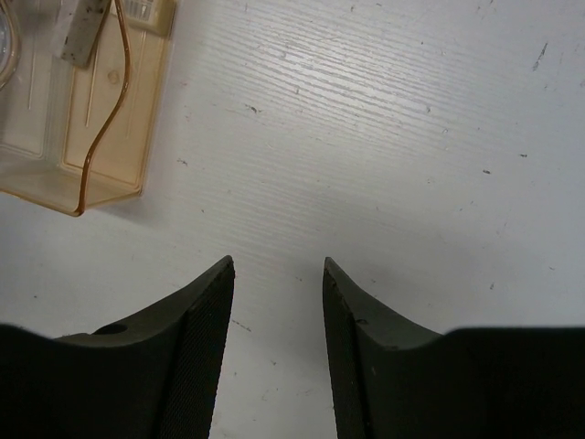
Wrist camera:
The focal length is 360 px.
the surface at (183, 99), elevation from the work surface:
0 inches.
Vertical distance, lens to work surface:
9 inches.
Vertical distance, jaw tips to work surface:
4 inches.
